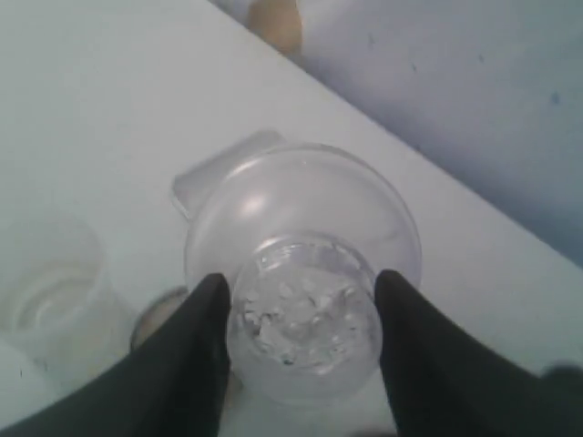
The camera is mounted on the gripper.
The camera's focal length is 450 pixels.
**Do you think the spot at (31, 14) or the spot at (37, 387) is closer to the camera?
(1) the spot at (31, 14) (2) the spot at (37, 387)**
2

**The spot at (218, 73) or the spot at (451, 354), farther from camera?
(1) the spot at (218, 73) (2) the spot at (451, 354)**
1

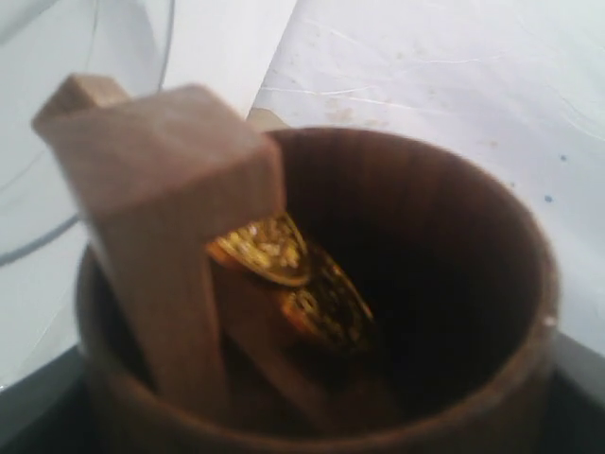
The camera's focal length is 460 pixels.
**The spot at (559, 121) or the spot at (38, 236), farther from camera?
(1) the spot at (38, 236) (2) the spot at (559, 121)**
2

